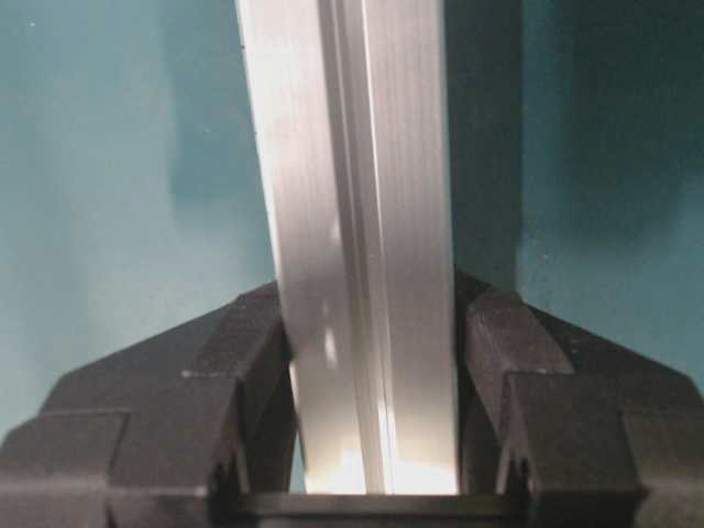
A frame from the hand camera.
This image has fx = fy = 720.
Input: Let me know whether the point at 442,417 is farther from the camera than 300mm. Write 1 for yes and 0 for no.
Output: 0
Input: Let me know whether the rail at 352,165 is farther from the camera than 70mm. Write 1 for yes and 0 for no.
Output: 1
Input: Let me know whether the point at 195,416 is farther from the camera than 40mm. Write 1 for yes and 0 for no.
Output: 1
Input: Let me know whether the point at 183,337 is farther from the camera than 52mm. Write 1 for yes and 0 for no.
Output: 1
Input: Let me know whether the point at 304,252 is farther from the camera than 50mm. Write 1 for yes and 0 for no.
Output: 1
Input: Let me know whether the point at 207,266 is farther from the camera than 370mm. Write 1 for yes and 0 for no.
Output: 0
